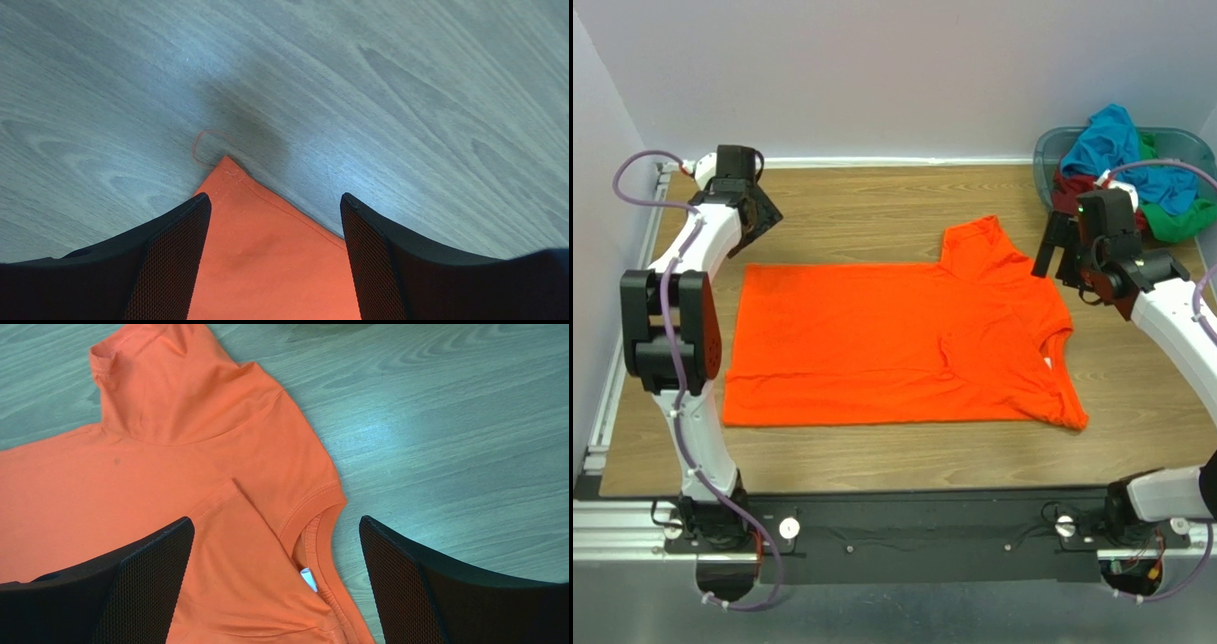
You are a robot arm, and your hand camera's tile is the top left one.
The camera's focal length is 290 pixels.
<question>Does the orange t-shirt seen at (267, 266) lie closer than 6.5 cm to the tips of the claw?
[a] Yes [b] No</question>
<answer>b</answer>
